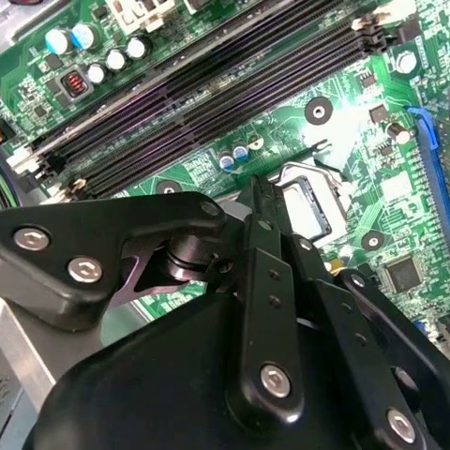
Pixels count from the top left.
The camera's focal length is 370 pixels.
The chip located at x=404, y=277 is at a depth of 20.0 cm.
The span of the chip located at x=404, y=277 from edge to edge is 1.5 cm.
